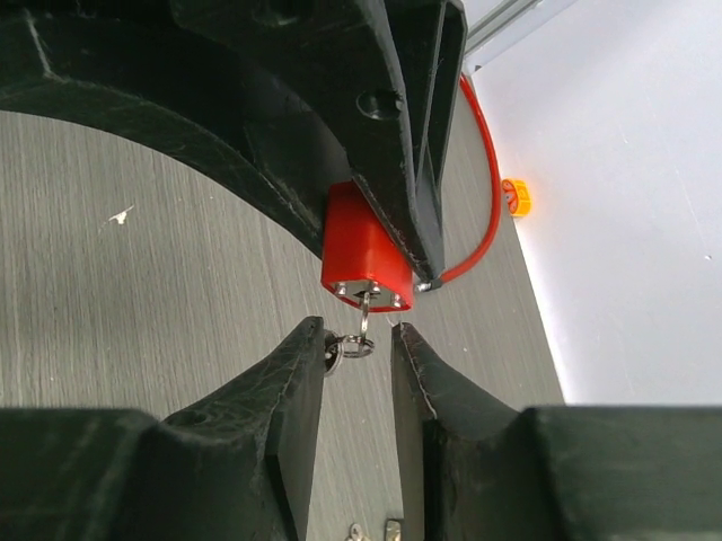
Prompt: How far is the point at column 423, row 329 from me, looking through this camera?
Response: It's 57.4 cm away.

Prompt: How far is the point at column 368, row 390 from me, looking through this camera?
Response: It's 49.0 cm away.

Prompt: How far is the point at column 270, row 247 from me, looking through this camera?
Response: It's 46.7 cm away.

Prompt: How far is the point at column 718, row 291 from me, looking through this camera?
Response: It's 62.0 cm away.

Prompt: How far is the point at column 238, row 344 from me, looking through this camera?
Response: It's 41.4 cm away.

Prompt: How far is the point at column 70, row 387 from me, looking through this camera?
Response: It's 32.4 cm away.

